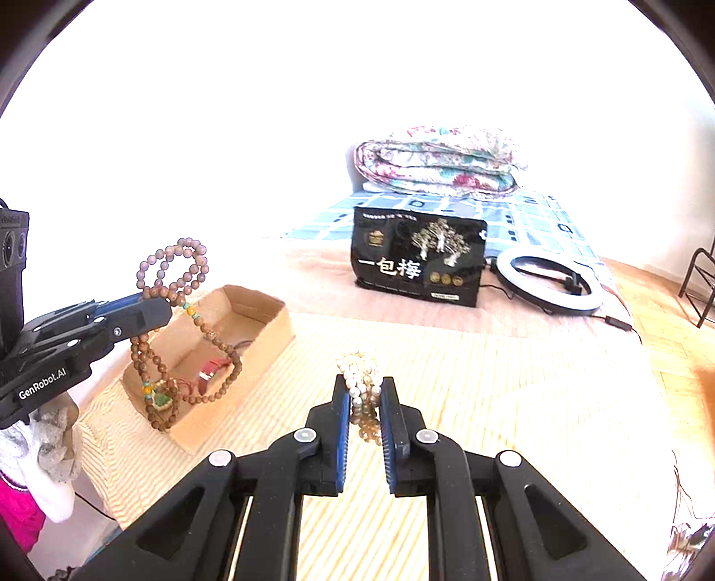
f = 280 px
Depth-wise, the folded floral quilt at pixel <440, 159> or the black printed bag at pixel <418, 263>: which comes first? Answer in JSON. {"estimate": "black printed bag"}
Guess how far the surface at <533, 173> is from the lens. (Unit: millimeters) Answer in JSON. {"estimate_mm": 1165}
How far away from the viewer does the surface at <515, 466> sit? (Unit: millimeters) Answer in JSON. {"estimate_mm": 61}
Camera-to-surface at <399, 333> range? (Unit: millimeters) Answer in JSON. {"estimate_mm": 409}
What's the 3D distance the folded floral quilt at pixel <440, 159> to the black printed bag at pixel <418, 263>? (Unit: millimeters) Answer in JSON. {"estimate_mm": 793}
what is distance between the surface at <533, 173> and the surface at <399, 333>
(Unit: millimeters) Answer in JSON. {"estimate_mm": 1426}
